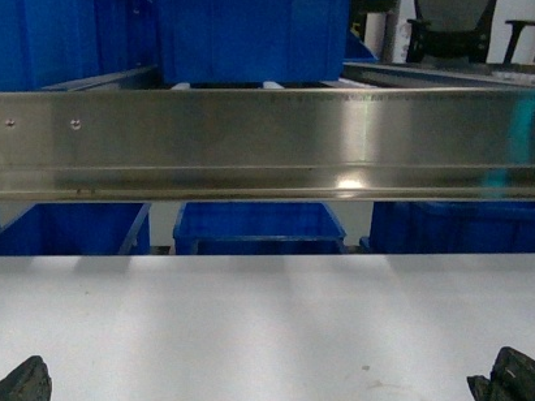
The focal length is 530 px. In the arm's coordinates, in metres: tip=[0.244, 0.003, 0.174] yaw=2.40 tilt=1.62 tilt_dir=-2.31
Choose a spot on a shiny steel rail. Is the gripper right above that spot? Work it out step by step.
Shiny steel rail: at (214, 142)
Going straight down, the gripper lands: below the picture
Offset right in the picture ≈ -0.018 m
Offset up in the picture ≈ 0.379 m
Picture right, in the arm's axes = (cos(yaw), sin(yaw)) = (cos(2.40), sin(2.40)) = (-0.737, 0.675)
Picture up, in the arm's axes = (-sin(yaw), cos(yaw)) = (-0.675, -0.737)
Move = offset right * picture right + offset up * picture up = -0.018 * (-0.737, 0.675) + 0.379 * (-0.675, -0.737) = (-0.243, -0.291) m
New position = tip + move = (0.244, 0.003) + (-0.243, -0.291) = (0.001, -0.288) m
Distance to move = sqrt((-0.243)^2 + (-0.291)^2) = 0.379 m
Lined up (within 0.02 m)? 0.379 >= 0.02, so no
